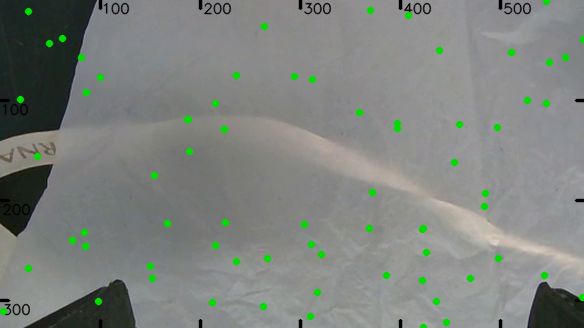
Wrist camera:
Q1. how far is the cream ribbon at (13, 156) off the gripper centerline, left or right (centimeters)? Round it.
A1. 16 cm to the left

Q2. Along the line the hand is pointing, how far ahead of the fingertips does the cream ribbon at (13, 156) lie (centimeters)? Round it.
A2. 13 cm

